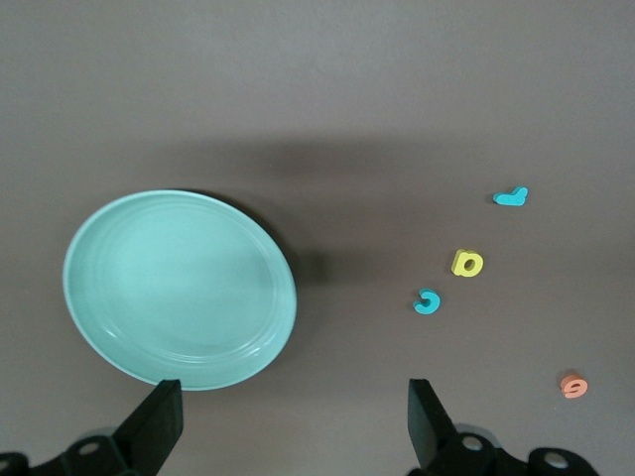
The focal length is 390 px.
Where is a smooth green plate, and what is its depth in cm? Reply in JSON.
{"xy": [180, 288], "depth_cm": 35.2}
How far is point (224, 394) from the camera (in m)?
0.405
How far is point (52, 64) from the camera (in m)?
0.285
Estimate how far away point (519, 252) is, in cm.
35.5
